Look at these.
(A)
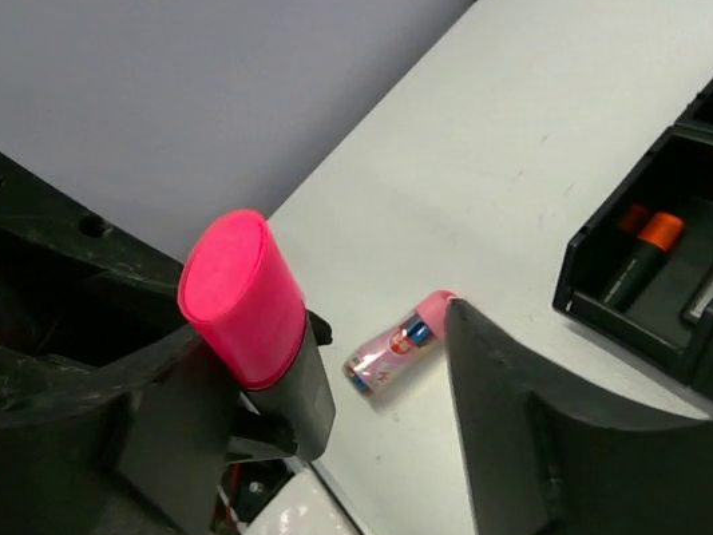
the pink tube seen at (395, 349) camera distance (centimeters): 50.4
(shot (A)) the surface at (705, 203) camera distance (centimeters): 46.0
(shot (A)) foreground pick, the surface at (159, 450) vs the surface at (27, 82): surface at (159, 450)
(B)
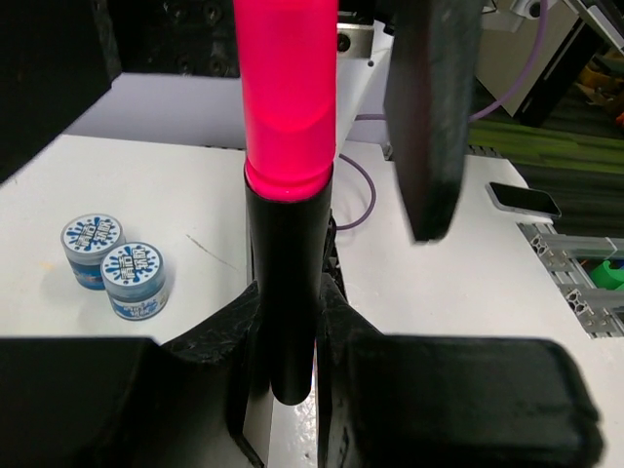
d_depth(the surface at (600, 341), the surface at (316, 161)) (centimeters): 51.6
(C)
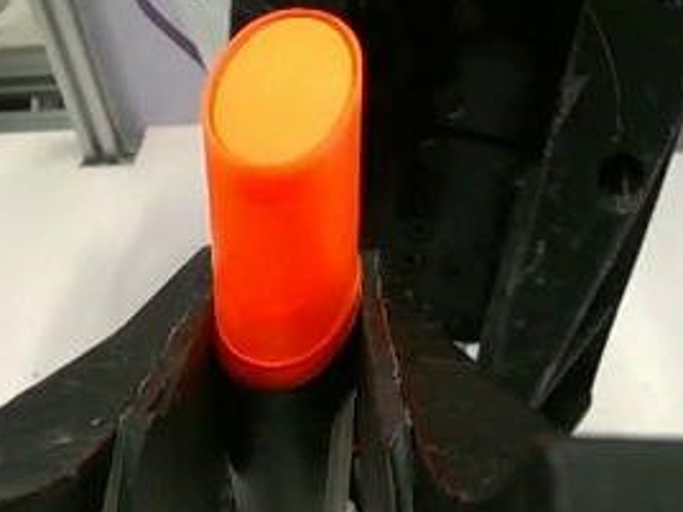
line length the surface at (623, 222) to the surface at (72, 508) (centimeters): 12.5
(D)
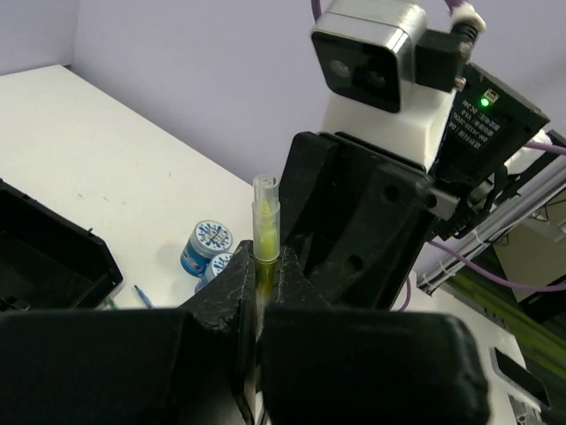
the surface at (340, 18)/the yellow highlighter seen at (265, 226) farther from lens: surface at (340, 18)
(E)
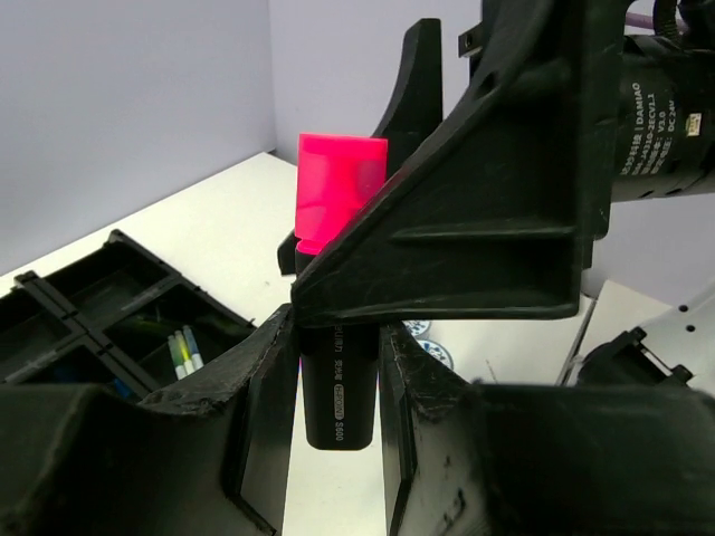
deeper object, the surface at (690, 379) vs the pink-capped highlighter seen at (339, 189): surface at (690, 379)
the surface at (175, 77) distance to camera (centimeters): 70.2
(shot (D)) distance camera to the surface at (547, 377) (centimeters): 229.8
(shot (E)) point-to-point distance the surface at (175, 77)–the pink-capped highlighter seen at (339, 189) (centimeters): 70.2
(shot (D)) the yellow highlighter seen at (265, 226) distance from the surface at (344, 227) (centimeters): 7.1
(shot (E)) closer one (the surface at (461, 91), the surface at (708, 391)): surface at (708, 391)
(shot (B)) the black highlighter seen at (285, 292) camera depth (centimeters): 8.8
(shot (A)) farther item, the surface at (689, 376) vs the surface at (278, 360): surface at (689, 376)
